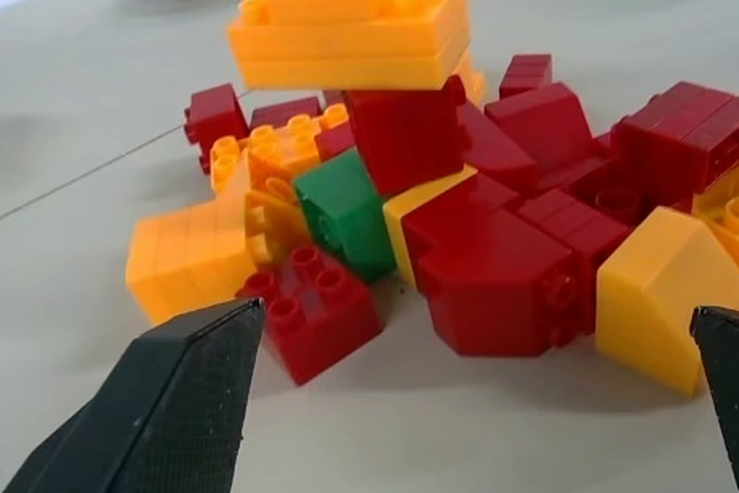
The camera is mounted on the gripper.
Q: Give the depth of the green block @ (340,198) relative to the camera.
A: 0.195 m
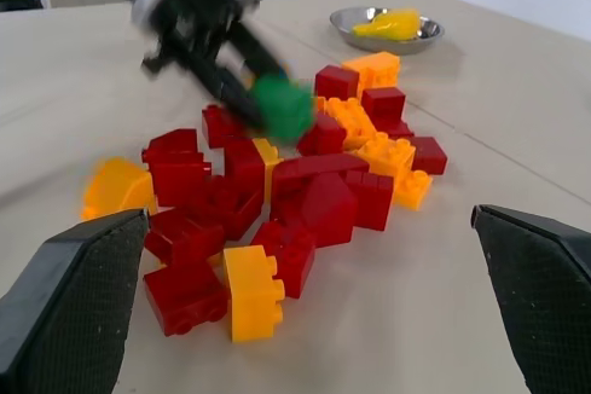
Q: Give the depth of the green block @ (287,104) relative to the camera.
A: 0.307 m
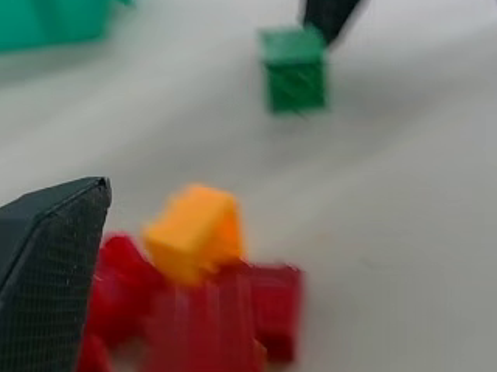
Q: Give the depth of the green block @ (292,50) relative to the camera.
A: 0.311 m
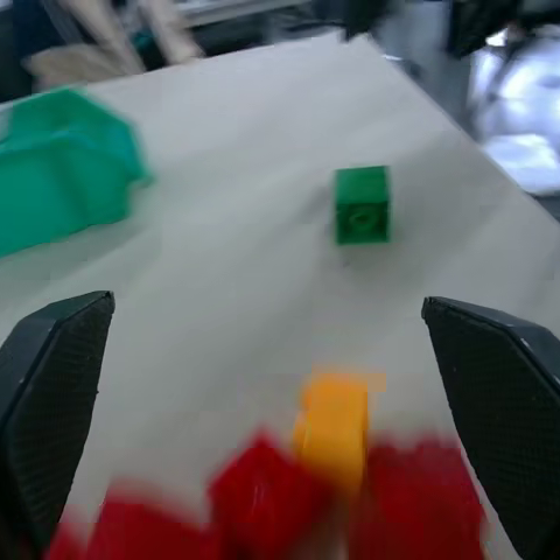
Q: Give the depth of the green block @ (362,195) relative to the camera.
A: 0.267 m
